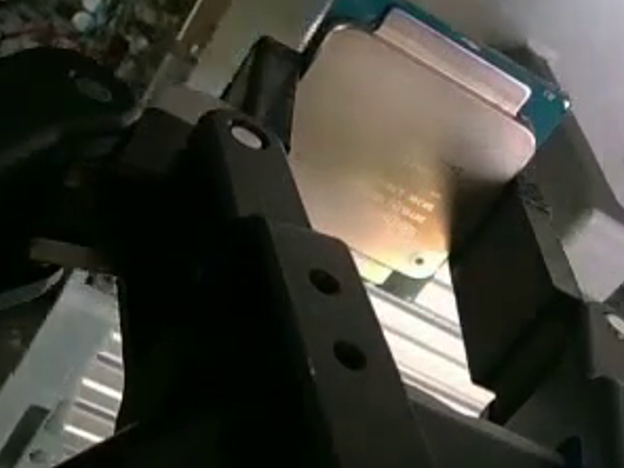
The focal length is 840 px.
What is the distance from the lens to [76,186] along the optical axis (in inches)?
4.01

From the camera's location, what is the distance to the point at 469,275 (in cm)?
14.6

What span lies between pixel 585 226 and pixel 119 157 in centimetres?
17.0

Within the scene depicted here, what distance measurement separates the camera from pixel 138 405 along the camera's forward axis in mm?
98

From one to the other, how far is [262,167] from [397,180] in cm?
4.2

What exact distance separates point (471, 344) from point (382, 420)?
0.223ft

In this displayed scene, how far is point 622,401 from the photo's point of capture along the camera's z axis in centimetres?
9.5

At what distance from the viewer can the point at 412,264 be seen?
153 millimetres

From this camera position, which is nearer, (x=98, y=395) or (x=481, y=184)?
(x=481, y=184)

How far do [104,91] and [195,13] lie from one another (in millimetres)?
236

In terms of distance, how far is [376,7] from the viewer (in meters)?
0.131

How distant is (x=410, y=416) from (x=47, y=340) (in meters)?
0.176

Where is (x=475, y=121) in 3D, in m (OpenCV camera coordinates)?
(0.027, -0.019, 0.135)

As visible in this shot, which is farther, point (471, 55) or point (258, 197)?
point (471, 55)

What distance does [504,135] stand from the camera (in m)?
0.137

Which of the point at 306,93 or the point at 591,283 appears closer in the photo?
the point at 306,93

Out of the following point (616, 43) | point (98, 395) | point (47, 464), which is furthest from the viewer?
point (98, 395)

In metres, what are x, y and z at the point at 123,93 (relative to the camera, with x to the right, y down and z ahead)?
(-0.024, -0.018, 0.109)

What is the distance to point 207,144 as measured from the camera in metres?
0.107

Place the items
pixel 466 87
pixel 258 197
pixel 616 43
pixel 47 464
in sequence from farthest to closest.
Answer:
pixel 616 43 → pixel 47 464 → pixel 466 87 → pixel 258 197

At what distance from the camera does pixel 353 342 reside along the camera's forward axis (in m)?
0.081

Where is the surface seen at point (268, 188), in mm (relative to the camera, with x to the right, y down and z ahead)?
(-5, -6, 101)

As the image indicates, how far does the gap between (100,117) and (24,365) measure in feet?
0.502
